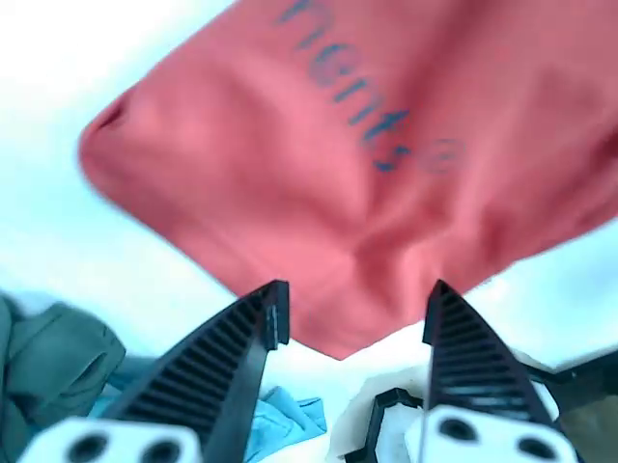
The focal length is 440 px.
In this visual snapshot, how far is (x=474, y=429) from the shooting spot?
74mm

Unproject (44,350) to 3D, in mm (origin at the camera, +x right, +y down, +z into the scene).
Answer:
(-92, 45, 161)

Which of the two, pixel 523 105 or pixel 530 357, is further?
pixel 530 357

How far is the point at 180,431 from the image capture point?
7.4cm

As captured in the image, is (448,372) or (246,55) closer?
(448,372)

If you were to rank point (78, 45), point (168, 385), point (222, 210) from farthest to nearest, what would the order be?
1. point (222, 210)
2. point (78, 45)
3. point (168, 385)

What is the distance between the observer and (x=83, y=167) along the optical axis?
0.463 feet

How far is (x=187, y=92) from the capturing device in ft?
0.431

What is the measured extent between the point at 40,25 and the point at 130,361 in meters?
0.141

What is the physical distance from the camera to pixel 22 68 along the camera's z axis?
0.121 meters

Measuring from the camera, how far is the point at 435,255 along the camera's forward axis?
7.26 inches

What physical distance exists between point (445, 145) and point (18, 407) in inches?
7.24

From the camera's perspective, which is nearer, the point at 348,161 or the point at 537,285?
the point at 348,161

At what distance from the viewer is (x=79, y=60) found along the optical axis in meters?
0.121

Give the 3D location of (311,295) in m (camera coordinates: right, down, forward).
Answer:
(0.005, 0.030, 0.189)

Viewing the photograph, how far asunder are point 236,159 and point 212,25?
42 millimetres

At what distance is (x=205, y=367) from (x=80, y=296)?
0.102 m

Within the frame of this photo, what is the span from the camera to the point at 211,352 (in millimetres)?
98

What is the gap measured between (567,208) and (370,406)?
15.1 centimetres

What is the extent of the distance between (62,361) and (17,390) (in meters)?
0.020

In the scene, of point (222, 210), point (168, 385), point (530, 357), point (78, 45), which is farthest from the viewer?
point (530, 357)

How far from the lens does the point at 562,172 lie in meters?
0.166

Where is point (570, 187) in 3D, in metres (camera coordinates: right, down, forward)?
(0.105, -0.015, 0.171)
